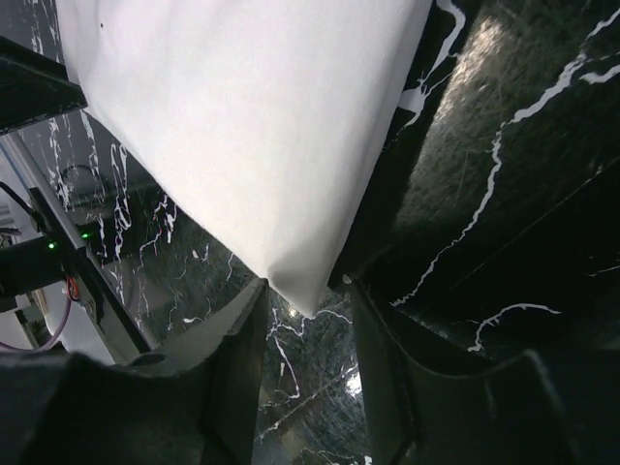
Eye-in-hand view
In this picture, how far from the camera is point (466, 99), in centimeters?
10.1 cm
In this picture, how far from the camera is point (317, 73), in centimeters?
11.6 cm
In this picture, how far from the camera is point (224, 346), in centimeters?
8.3 cm
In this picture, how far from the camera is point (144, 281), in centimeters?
32.9 cm
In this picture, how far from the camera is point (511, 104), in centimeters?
9.4 cm
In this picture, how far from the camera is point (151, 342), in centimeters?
37.8 cm
